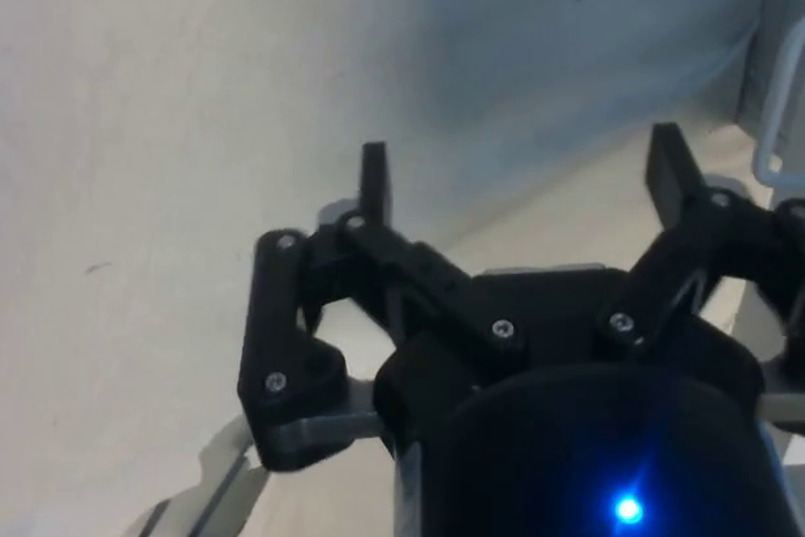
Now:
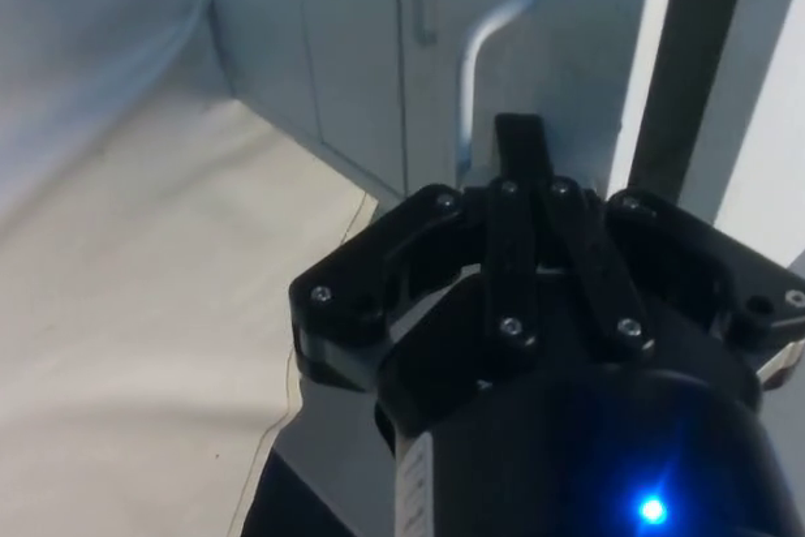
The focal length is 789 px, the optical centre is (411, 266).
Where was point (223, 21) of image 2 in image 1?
[762, 53]
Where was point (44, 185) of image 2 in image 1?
[569, 167]
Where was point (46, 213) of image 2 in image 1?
[559, 191]
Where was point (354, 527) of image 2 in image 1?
out of view
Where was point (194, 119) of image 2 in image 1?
[698, 138]
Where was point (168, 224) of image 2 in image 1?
[637, 228]
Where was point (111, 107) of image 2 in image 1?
[644, 112]
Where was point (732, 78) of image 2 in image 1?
out of view
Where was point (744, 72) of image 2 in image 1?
out of view
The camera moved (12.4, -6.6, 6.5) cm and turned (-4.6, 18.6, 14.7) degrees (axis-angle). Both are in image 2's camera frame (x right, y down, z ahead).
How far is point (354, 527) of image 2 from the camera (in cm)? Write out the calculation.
Match in image 1: out of view, so can't triangulate
Depth by eye ≈ 152.5 cm
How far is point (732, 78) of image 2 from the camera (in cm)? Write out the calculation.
Match in image 1: out of view, so can't triangulate
Depth by eye ≈ 25.1 cm
